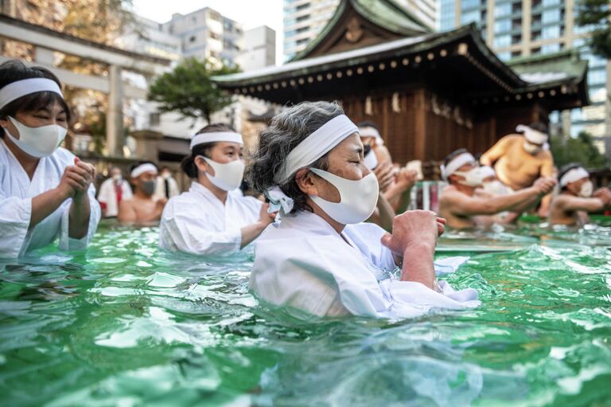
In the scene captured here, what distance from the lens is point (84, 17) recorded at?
20.0m

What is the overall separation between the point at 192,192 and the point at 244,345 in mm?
2869

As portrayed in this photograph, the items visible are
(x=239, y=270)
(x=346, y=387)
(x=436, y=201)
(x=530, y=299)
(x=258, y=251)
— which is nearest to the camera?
(x=346, y=387)

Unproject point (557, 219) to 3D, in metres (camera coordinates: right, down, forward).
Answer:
(4.34, 0.27, 7.97)

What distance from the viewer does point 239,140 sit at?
15.1 feet

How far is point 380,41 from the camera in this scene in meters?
13.9

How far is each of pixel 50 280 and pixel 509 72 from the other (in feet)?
41.3

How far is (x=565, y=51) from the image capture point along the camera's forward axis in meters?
16.8

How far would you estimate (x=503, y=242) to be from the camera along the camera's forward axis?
5.32m

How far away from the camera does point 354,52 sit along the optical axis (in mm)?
13672

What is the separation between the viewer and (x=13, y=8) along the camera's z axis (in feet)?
50.2

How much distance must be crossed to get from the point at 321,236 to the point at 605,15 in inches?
617

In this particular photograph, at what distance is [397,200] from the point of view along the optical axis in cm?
519

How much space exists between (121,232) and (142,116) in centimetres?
3603

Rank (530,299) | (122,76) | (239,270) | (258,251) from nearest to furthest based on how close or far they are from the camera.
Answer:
1. (258,251)
2. (530,299)
3. (239,270)
4. (122,76)

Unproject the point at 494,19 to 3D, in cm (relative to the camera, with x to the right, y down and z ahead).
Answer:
(2894, -2815, 7081)

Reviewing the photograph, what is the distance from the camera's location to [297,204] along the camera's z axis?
2.33m

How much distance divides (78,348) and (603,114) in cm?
8097

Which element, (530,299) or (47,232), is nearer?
(530,299)

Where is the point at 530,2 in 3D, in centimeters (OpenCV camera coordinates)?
(3285, -2930, 6756)

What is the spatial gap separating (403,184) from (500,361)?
322 cm

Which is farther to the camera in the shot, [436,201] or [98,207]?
[436,201]

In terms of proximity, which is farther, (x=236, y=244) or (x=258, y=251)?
(x=236, y=244)
